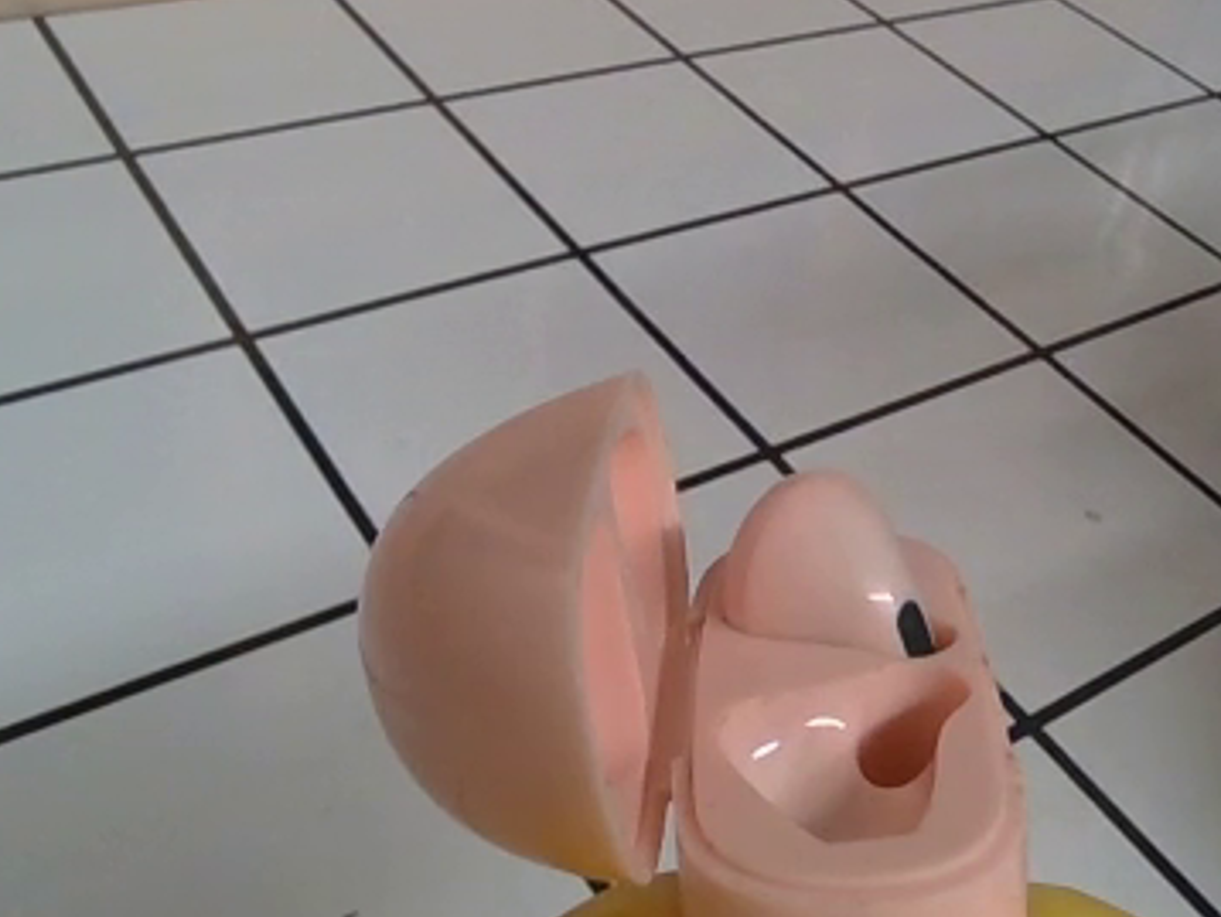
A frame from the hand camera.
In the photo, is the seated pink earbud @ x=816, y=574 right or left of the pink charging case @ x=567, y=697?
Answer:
right
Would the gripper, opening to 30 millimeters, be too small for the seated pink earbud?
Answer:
No.
